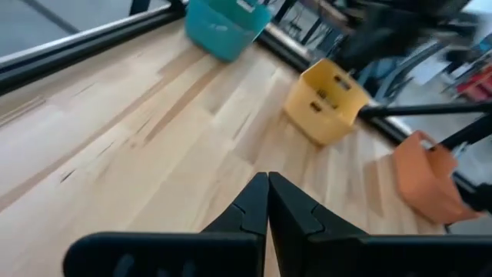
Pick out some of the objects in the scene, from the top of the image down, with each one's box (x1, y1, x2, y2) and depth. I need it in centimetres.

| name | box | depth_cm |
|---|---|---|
| teal plastic basket | [185, 0, 271, 62] | 45.1 |
| orange plastic basket | [393, 131, 480, 224] | 49.7 |

